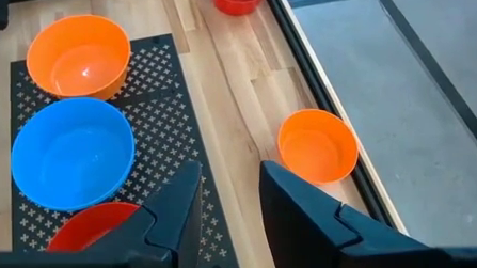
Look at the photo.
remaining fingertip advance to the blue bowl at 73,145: 26 cm
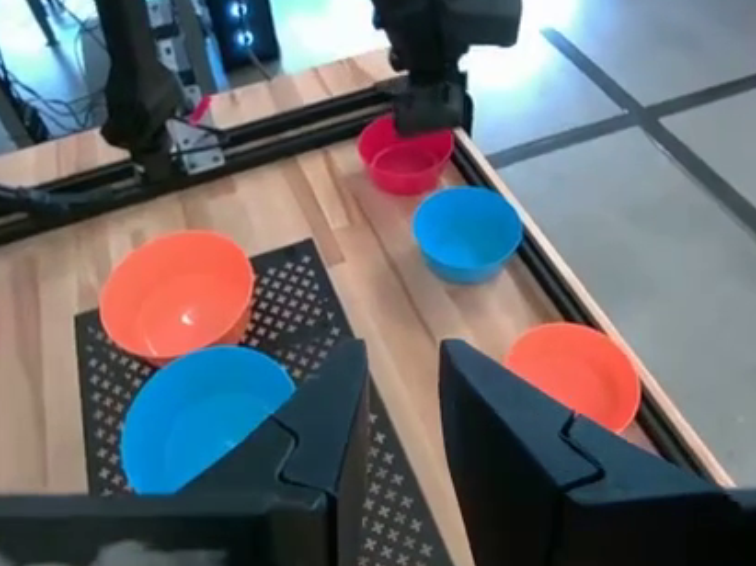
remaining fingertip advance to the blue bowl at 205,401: 28 cm
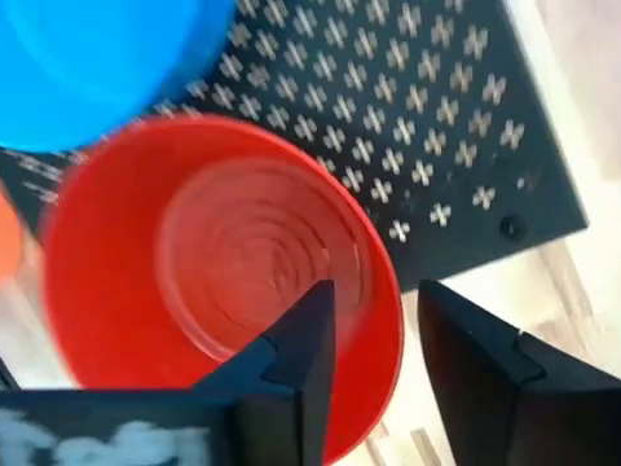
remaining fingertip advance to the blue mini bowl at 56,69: 8 cm
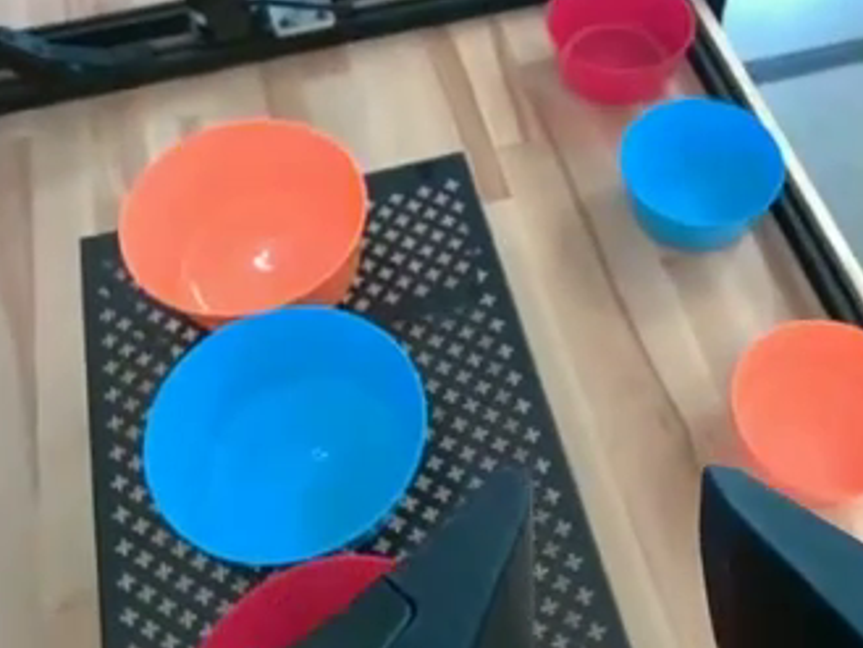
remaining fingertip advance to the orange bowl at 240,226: 36 cm
